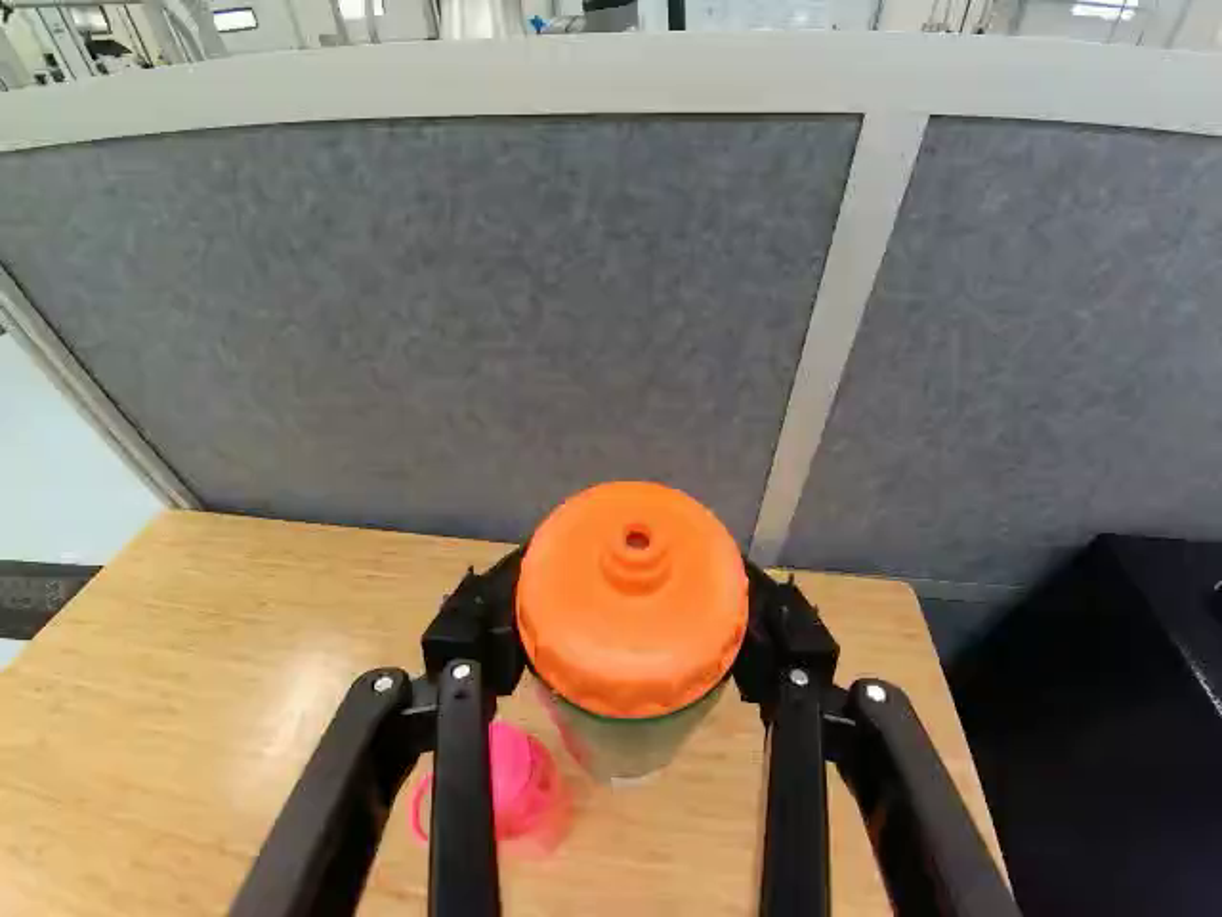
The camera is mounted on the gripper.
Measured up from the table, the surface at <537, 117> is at 460 mm.
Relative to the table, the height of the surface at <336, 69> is 490 mm.
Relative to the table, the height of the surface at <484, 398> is 215 mm.
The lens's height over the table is 500 mm.
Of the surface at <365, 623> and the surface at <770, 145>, the surface at <770, 145> is higher.
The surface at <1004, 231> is 396 mm above the table.
